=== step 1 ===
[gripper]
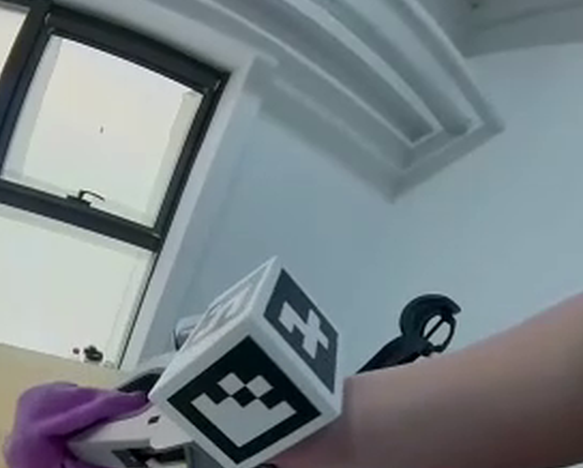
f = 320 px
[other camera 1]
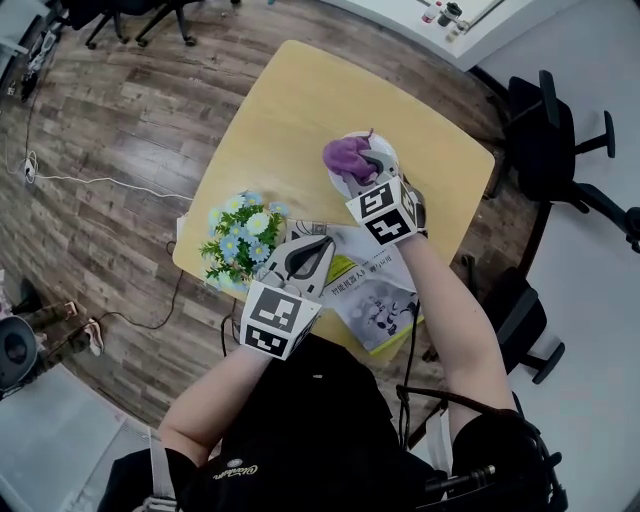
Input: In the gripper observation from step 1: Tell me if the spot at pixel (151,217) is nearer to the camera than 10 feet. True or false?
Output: true
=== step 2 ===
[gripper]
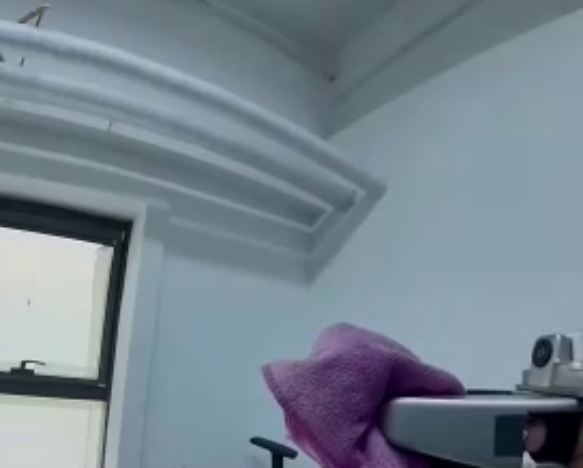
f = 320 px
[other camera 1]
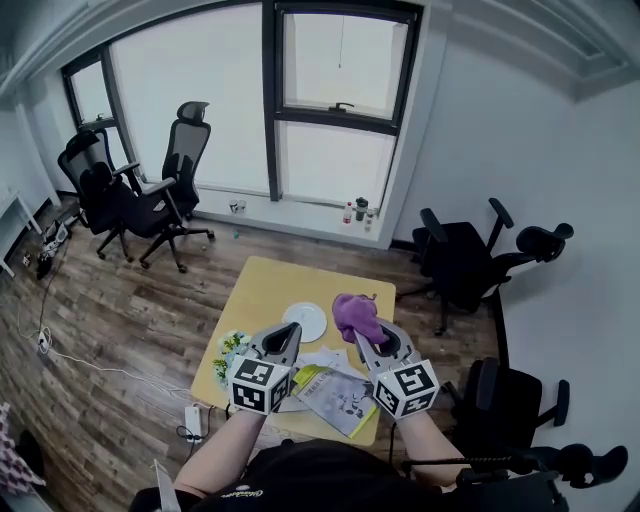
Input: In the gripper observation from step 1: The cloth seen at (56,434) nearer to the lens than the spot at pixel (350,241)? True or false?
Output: true
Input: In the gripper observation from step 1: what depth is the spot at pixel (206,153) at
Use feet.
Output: 4.7
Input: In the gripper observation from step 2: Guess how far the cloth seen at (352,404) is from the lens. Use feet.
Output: 0.4
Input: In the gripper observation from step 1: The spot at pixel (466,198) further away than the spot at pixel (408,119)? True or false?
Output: false
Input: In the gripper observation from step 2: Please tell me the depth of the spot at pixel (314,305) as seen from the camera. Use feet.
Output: 6.2
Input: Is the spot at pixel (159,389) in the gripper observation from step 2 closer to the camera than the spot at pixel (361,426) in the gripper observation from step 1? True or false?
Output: false
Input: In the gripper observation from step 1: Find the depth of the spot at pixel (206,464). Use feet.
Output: 0.4
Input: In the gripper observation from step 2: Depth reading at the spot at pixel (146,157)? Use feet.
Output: 4.8
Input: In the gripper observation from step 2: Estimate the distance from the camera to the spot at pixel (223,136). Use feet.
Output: 4.5
